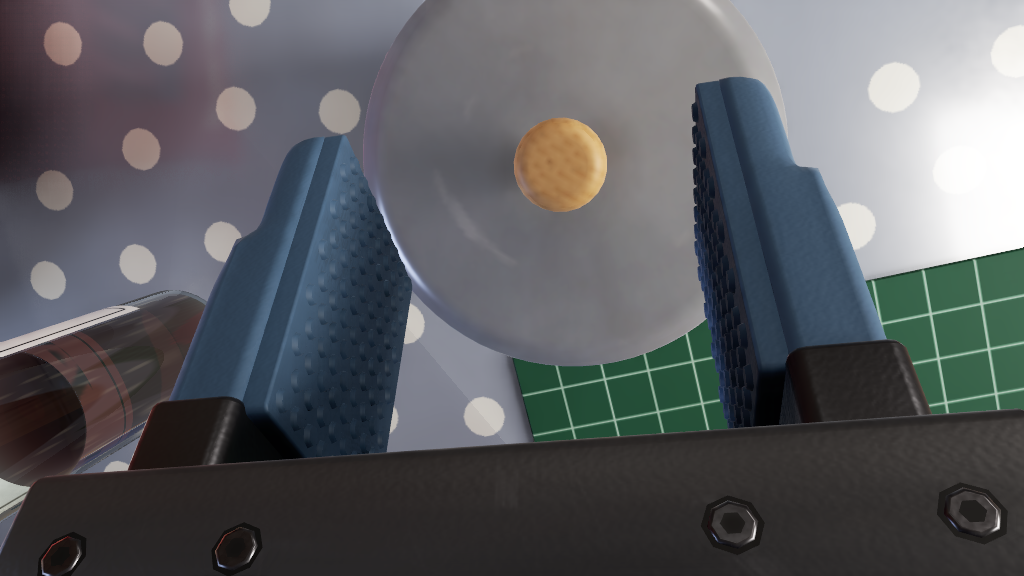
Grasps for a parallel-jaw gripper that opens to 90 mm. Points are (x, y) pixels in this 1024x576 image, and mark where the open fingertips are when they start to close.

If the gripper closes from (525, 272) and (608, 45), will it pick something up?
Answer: Yes

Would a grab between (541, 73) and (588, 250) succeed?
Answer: Yes

